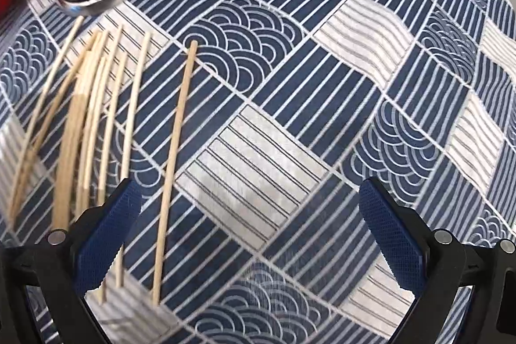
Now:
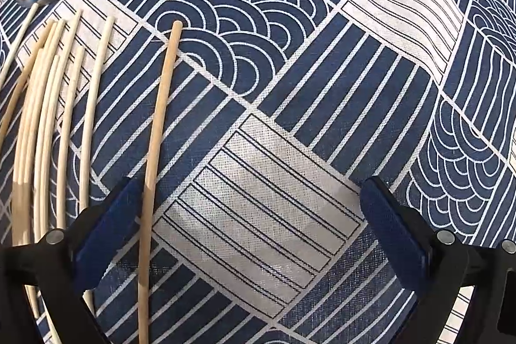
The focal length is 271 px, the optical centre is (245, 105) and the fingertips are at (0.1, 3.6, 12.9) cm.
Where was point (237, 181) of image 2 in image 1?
[236, 148]
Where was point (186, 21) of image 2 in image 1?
[205, 40]
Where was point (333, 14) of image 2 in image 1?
[306, 39]
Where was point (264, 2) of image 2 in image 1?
[259, 29]
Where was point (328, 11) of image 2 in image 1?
[303, 37]
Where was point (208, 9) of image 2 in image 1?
[220, 33]
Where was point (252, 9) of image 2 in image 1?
[250, 34]
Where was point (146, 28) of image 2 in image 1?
[176, 44]
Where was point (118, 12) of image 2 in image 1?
[154, 30]
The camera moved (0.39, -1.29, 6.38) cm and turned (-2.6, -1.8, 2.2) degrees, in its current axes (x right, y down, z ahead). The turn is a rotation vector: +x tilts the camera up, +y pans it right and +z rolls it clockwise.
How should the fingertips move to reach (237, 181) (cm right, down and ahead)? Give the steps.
Match in image 1: (236, 148)
Lens distortion: small
Without the rotation = (236, 148) rotated by (2.6, 1.8, -2.2) degrees = (246, 136)
Disparity in y = 136 - 181 = -45 px
Pixels from centre = 136 - 105 = 31 px
Depth = (focal length * move down - pixels from centre * move ahead) / disparity = (271 * (-1.29) - 31 * 6.38) / (-45) = (-349.59 - 197.78) / (-45) = -547.37 / (-45) = 12.2 cm
Right of the camera = (x - centre x) * depth / focal length = (237 - 245) * 12.2 / 271 = -0.4 cm
Down from the camera = (y - centre y) * depth / focal length = (181 - 105) * 12.2 / 271 = 3.4 cm
Offset = (right, down, depth) - fingertips = (-0.4, 3.4, 12.2) - (0.1, 3.6, 12.9) = (-0.5, -0.2, -0.7) cm
If I closed now, would that point be between the fingertips? yes
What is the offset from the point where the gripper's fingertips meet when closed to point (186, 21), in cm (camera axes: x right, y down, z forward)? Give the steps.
Match in image 1: (205, 40)
Lens distortion: small
Without the rotation = (205, 40) rotated by (2.6, 1.8, -2.2) degrees = (211, 29)
Disparity in x = 211 - 186 = 25 px
Pixels from centre = 211 - 245 = -34 px
Depth = (focal length * move right - pixels from centre * move ahead) / disparity = (271 * 0.39 - (-34) * 6.38) / 25 = (105.69 - (-216.92)) / 25 = 322.61 / 25 = 12.9 cm
Right of the camera: about -3.0 cm
Down from the camera: about -4.2 cm
Offset = (right, down, depth) - fingertips = (-3.0, -4.2, 12.9) - (0.1, 3.6, 12.9) = (-3.1, -7.8, 0.0) cm
If I closed now, would that point be between the fingertips? no
